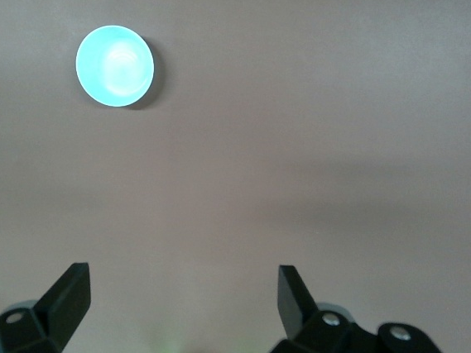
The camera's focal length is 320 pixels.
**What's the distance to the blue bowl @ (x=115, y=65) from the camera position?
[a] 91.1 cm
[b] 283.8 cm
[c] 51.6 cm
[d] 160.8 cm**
c

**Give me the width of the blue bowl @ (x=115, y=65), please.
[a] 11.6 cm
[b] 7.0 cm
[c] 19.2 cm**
a

